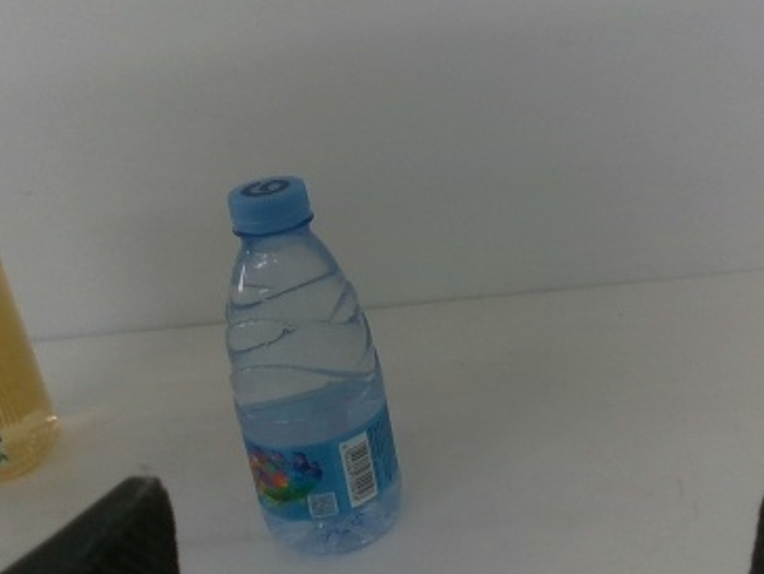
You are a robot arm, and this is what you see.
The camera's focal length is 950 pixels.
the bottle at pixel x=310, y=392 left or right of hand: left
